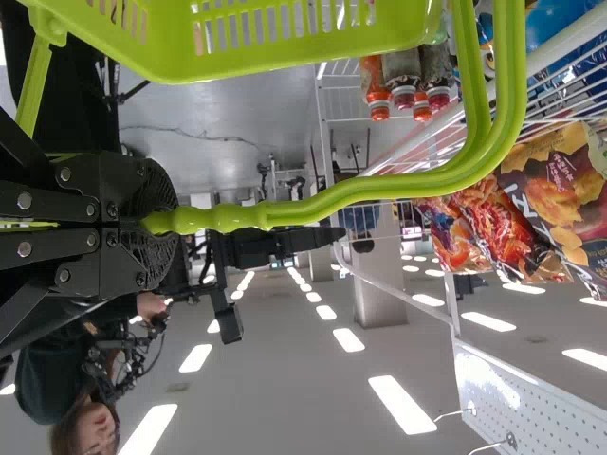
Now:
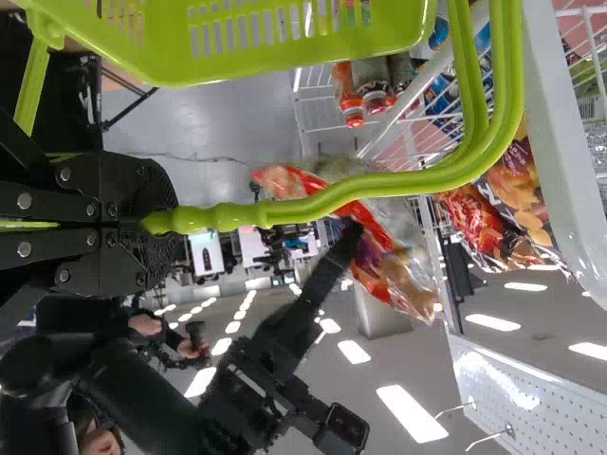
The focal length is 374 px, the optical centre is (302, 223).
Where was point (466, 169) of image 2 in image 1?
moved
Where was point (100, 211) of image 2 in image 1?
on the gripper
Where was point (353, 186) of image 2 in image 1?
moved
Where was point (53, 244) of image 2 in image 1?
on the gripper
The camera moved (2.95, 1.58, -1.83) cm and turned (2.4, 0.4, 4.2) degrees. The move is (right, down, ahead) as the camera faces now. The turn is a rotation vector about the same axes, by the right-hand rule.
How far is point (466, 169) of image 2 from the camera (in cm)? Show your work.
Same point in image 1: it moved, so can't triangulate
Estimated depth ≈ 14.4 cm
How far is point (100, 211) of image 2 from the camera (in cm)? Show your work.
Same point in image 1: it moves with the camera, so can't triangulate
Estimated depth ≈ 14.1 cm
